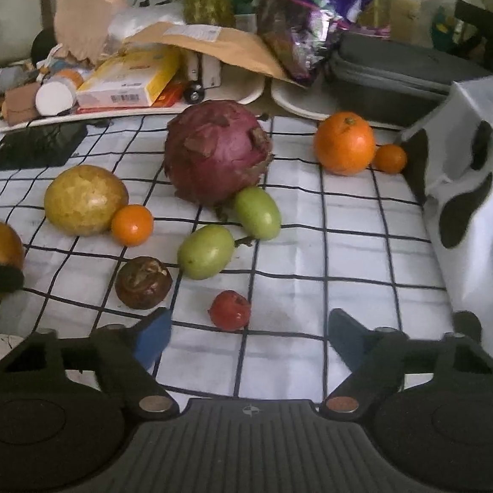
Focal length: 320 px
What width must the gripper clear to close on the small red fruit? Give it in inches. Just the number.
1

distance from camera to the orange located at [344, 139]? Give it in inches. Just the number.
9

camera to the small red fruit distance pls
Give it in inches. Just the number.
7

